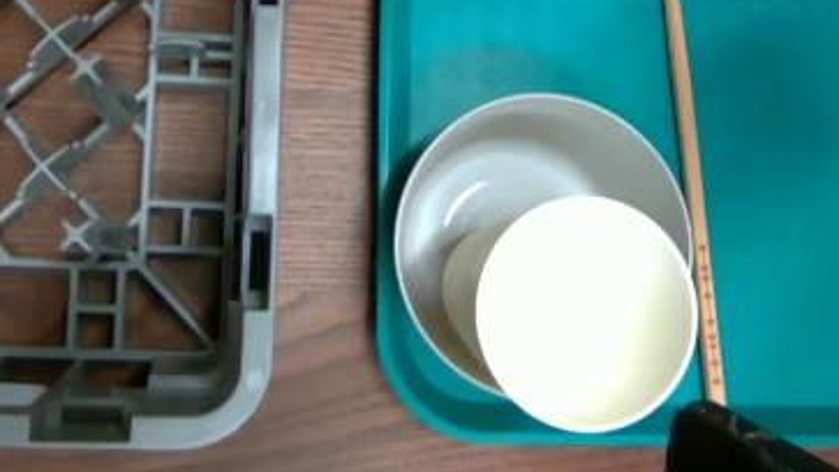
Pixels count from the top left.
**how far left-right is the wooden stick relative to the hand**
18.1 cm to the right.

**Approach-axis distance from fingertips to the wooden stick, please.**
19.2 cm.

**How far to the left or right of where the gripper is pointing is the grey bowl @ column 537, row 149?**
9.8 cm to the right.

**how far do I still have to push forward to be even with the grey bowl**
22.4 cm.

